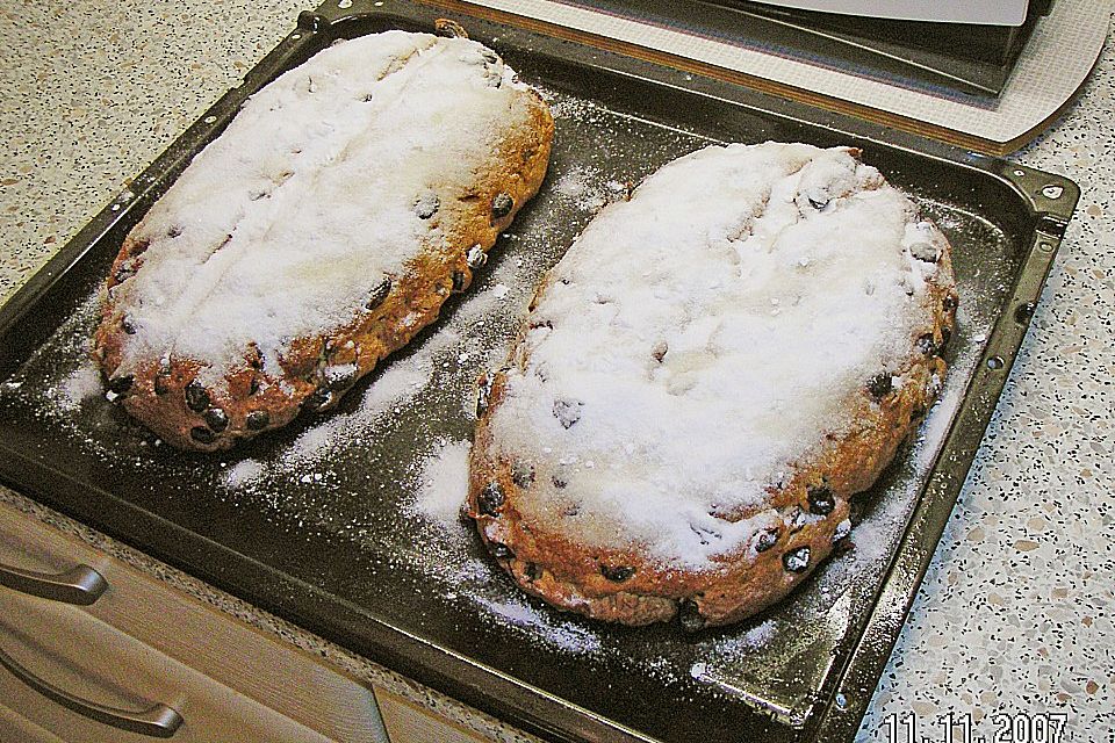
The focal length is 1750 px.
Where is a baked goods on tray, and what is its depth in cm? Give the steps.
Pixel: (710, 387)
Edges: (529, 589), (887, 185)
Span in the image = √((887 − 529)² + (589 − 185)²) = 540 px
Actual span ≈ 27.0 cm
Distance = focal length × actual span / span in the image = 1750 × 27.0 / 540 = 87.5 cm
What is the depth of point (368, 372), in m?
0.975
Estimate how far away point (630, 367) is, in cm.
88.7
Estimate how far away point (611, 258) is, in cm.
94.7
